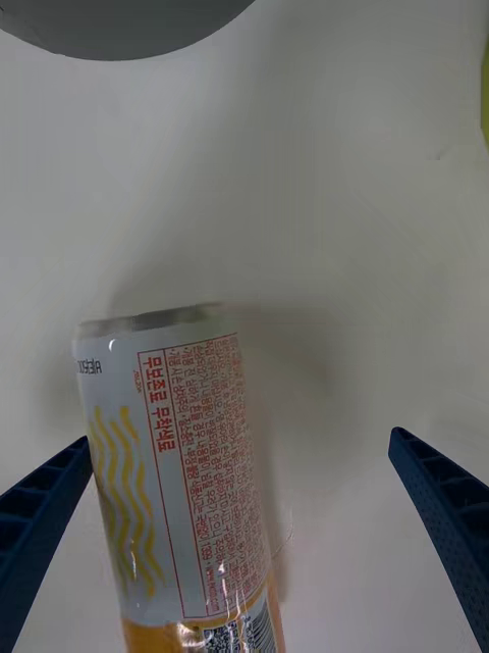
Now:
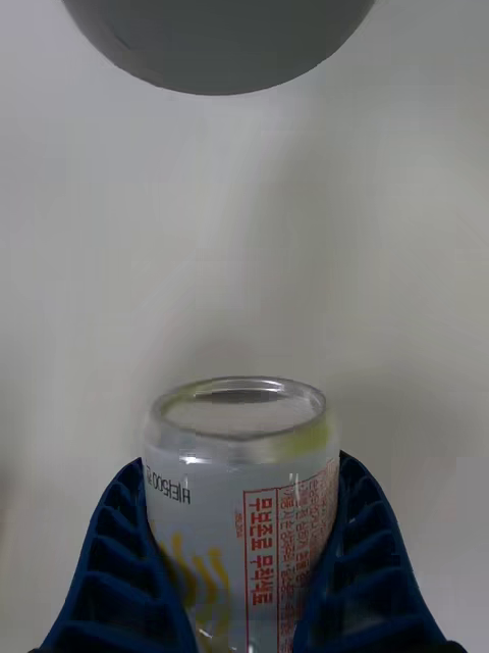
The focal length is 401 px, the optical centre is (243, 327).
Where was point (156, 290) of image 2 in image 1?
[85, 300]
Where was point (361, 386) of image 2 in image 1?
[312, 382]
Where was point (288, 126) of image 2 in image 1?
[213, 94]
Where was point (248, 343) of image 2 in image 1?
hidden
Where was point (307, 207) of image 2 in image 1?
[241, 191]
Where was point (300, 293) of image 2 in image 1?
[241, 289]
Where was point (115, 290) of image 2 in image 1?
[40, 304]
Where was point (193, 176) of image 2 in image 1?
[109, 164]
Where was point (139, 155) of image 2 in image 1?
[44, 144]
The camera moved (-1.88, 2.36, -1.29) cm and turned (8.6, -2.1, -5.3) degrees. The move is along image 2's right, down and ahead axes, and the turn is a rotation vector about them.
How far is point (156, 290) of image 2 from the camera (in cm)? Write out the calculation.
In image 1: (85, 300)
Lens distortion: small
Without the rotation = (85, 300) rotated by (-8.6, 2.1, 5.3) degrees = (102, 347)
Shift in y = 347 - 290 = 57 px
Pixels from centre = 347 - 327 = 20 px
Depth = (focal length × move down - pixels from centre × move ahead) / shift = (401 × 2.36 - 20 × (-1.29)) / 57 = (946.36 - (-25.8)) / 57 = 972.16 / 57 = 17.1 cm
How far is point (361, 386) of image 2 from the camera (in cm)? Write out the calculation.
In image 1: (312, 382)
Lens distortion: small
Without the rotation = (312, 382) rotated by (-8.6, 2.1, 5.3) degrees = (321, 453)
Shift in y = 453 - 386 = 67 px
Pixels from centre = 453 - 327 = 126 px
Depth = (focal length × move down - pixels from centre × move ahead) / shift = (401 × 2.36 - 126 × (-1.29)) / 67 = (946.36 - (-162.54)) / 67 = 1108.9 / 67 = 16.6 cm
